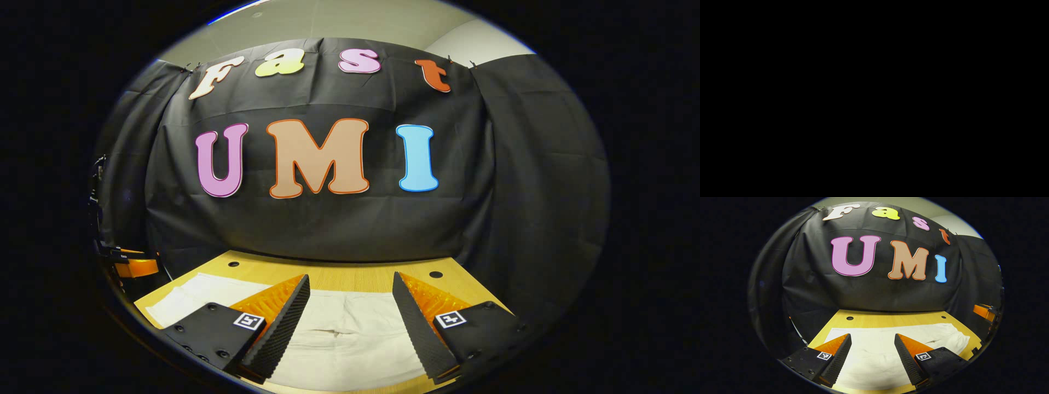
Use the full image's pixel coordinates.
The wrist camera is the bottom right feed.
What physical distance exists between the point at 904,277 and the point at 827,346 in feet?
1.814

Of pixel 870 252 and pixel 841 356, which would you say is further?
pixel 870 252

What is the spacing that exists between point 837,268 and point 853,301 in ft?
0.870

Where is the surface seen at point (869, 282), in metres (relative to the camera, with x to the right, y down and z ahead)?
(-0.030, -0.098, 0.527)

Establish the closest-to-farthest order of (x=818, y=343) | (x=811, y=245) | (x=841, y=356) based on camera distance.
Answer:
1. (x=841, y=356)
2. (x=818, y=343)
3. (x=811, y=245)

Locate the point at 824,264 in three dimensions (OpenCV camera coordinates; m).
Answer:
(-0.316, -0.233, 0.458)

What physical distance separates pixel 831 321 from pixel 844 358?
43.9cm

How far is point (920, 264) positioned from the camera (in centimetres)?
49.8

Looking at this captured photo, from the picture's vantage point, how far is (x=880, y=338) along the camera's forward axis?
1.162 feet

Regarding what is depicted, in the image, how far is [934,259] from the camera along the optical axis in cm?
48.6

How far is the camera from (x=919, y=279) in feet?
1.758

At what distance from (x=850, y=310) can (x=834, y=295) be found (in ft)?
0.560

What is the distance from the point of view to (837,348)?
85 mm

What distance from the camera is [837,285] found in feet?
1.709

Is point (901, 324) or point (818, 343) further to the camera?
point (901, 324)

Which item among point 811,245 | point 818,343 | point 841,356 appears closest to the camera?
point 841,356

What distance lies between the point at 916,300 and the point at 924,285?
0.135 m

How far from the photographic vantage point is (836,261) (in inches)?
18.07

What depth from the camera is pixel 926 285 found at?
0.557 metres

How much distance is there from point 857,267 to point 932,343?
618 mm

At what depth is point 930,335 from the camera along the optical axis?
1.146ft

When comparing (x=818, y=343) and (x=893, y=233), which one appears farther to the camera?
(x=893, y=233)

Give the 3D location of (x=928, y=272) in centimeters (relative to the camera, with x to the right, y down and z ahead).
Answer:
(39.7, -20.3, 52.5)
